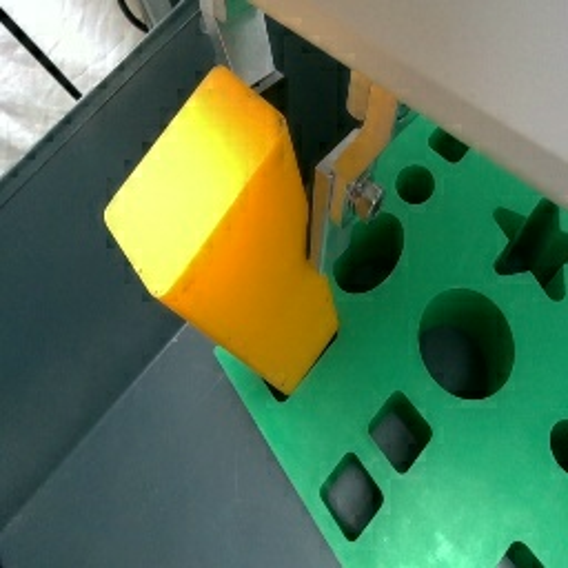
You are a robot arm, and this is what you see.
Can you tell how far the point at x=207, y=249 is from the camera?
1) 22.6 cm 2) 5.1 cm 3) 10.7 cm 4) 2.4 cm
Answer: 3
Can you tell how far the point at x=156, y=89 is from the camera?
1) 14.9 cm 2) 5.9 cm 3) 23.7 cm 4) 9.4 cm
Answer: 3
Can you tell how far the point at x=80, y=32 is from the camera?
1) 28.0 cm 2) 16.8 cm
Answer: 1
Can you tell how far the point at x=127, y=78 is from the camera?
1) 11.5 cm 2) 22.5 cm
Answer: 2
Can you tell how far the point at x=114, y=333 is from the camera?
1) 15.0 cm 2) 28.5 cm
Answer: 2
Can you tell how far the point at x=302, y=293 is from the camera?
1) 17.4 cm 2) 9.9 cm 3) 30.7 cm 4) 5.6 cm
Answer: 1
